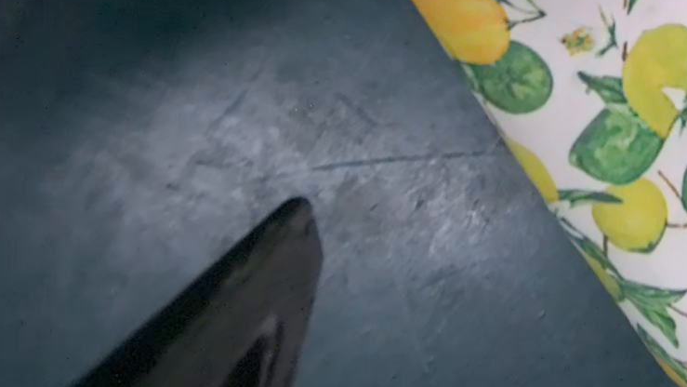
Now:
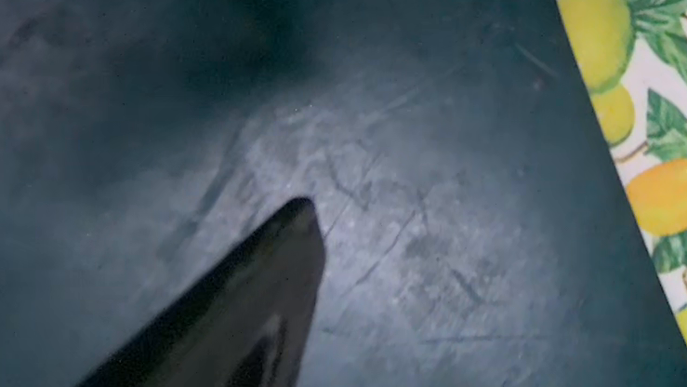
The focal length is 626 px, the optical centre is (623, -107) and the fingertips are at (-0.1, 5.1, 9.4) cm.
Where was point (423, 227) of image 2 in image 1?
[292, 50]
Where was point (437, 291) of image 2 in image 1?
[322, 116]
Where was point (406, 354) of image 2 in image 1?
[300, 183]
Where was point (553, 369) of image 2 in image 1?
[473, 188]
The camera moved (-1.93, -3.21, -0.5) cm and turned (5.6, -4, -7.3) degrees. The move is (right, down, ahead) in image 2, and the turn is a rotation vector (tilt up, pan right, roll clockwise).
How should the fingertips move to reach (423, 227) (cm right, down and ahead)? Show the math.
In image 1: (292, 50)
Lens distortion: small
Corrected for the turn = (292, 50) rotated by (-5.6, 4, 7.3) degrees = (318, 69)
Parallax in y = 69 − 227 = -158 px
Pixels from centre = 69 − (-107) = 176 px
Depth = (focal length × move down − pixels from centre × move ahead) / parallax = (626 × (-3.21) − 176 × (-0.5)) / (-158) = (-2009.46 − (-88)) / (-158) = -1921.46 / (-158) = 12.2 cm
Right of the camera ≈ -3.9 cm
Down from the camera ≈ 6.1 cm
From the fingertips = (right, down, depth) − fingertips = (-3.9, 6.1, 12.2) − (-0.1, 5.1, 9.4) = (-3.8, 1.0, 2.8) cm
Would closing now pinch that exact spot? no
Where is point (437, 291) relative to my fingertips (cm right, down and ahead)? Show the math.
In image 1: (322, 116)
Lens distortion: small
Corrected for the turn = (322, 116) rotated by (-5.6, 4, 7.3) degrees = (335, 141)
Parallax in y = 141 − 291 = -150 px
Pixels from centre = 141 − (-107) = 248 px
Depth = (focal length × move down − pixels from centre × move ahead) / parallax = (626 × (-3.21) − 248 × (-0.5)) / (-150) = (-2009.46 − (-124)) / (-150) = -1885.46 / (-150) = 12.6 cm
Right of the camera ≈ -3.7 cm
Down from the camera ≈ 7.5 cm
From the fingertips = (right, down, depth) − fingertips = (-3.7, 7.5, 12.6) − (-0.1, 5.1, 9.4) = (-3.6, 2.4, 3.2) cm
Would closing now pinch that exact spot? no
